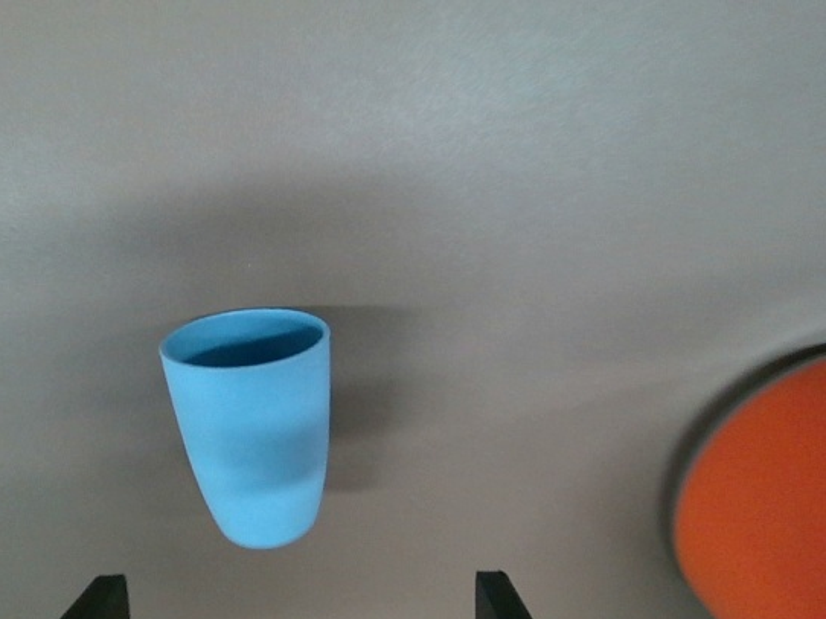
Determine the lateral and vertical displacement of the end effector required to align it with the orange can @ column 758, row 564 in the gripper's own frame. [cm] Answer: right 19.1 cm, then down 3.5 cm
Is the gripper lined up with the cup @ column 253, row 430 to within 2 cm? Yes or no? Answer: no
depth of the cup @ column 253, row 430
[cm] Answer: approx. 25.3 cm
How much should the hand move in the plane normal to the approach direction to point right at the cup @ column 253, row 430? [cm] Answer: left 2.6 cm, then up 2.3 cm
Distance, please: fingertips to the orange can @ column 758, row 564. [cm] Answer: approx. 21.1 cm
